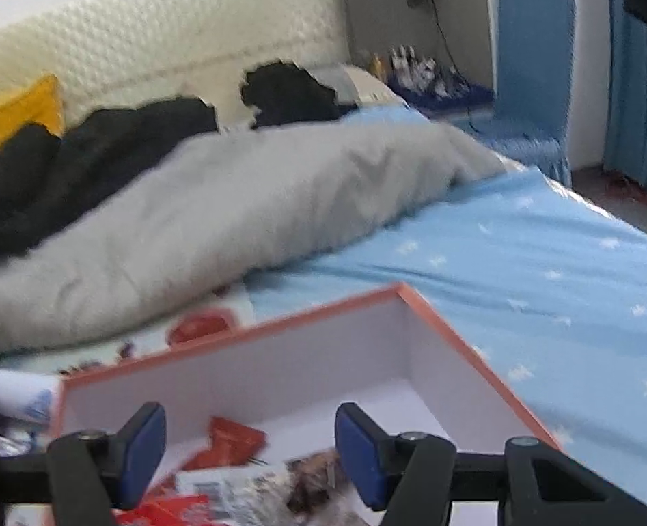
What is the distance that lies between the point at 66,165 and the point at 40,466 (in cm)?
91.4

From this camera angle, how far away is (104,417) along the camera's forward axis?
16.90 inches

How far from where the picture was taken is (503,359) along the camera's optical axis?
524 millimetres

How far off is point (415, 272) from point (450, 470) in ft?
2.025

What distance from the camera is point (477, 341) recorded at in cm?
55.6

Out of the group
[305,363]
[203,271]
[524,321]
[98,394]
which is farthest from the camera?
[203,271]

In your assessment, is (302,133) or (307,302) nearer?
(307,302)

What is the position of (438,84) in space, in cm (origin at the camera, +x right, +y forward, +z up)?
(47.8, 191.9, 71.5)

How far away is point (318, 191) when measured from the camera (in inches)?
28.74

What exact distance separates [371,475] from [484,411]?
308 mm

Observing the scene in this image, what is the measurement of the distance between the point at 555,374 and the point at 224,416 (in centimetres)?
35.0

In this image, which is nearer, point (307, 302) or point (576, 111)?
point (307, 302)

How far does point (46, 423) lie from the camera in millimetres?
475

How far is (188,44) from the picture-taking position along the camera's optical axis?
1.757m

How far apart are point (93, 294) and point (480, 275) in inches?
20.77

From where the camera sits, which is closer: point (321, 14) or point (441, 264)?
point (441, 264)

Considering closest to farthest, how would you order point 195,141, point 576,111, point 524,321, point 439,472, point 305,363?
point 439,472
point 305,363
point 524,321
point 195,141
point 576,111

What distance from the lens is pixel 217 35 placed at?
1.779 metres

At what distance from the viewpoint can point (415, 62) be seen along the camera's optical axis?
2.063 metres

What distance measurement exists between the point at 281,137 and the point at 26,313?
555 mm

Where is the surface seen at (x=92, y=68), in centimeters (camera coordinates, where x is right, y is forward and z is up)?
(-84.4, 166.9, 75.2)

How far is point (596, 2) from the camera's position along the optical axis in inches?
70.15

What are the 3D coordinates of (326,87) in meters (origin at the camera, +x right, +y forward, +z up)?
(0.020, 1.454, 0.523)
